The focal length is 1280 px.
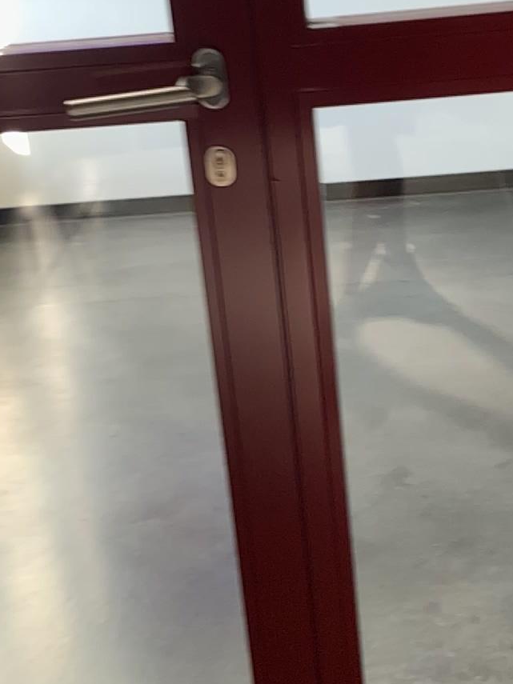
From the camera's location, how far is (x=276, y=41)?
140 cm

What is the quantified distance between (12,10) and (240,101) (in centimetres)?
277

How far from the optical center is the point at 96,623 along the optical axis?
2.28 metres

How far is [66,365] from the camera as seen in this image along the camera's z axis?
3.27m

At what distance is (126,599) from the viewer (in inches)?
92.2

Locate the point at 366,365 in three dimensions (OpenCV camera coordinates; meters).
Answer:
(0.27, 0.06, 3.13)

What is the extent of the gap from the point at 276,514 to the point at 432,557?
789 millimetres

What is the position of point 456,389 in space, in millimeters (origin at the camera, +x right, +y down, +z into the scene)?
(463, 109, 2961)

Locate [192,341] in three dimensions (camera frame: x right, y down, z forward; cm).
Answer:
(-17, 0, 341)

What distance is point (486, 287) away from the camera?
3485 mm

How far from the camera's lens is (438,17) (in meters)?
1.42

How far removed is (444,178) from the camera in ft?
14.0

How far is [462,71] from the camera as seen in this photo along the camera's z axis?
140 cm

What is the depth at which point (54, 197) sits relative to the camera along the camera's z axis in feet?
14.2
